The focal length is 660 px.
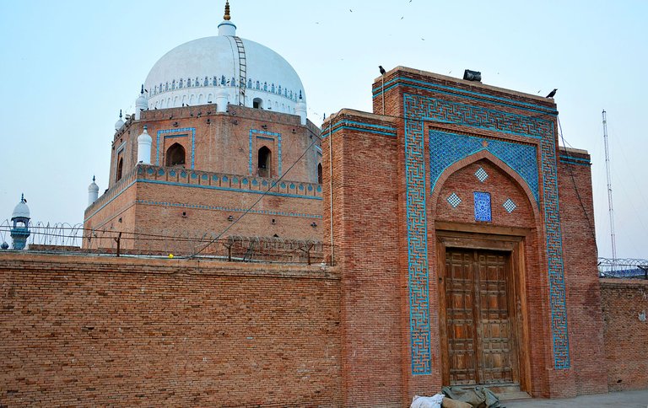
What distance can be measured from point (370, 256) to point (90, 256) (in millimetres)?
4303

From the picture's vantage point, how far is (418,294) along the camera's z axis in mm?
10781

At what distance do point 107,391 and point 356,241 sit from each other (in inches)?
169

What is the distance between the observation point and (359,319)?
10.4 meters

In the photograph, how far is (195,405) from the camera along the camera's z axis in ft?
29.7

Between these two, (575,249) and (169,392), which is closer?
(169,392)

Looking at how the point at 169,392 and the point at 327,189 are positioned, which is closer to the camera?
the point at 169,392

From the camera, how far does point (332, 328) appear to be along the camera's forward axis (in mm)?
10297

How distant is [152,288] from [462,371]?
558 centimetres

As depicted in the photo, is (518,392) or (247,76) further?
(247,76)

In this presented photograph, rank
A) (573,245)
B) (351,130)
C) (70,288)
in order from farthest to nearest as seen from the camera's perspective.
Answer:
(573,245) > (351,130) > (70,288)

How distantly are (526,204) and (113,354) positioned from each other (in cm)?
787

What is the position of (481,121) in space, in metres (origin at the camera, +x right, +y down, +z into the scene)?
(2.90, -1.51, 12.14)

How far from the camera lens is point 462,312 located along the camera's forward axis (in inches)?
459

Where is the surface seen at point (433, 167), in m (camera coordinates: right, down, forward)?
(1.90, -0.64, 11.45)

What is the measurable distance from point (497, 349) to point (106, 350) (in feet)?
22.6

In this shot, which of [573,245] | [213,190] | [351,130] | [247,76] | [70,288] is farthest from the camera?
[247,76]

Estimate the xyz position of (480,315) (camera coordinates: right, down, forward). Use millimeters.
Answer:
(2812, 2008, 11844)

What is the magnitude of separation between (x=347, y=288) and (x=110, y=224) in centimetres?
1438

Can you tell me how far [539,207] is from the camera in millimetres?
12453

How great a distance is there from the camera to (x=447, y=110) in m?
11.8

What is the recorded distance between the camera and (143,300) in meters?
8.98

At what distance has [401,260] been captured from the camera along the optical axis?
426 inches
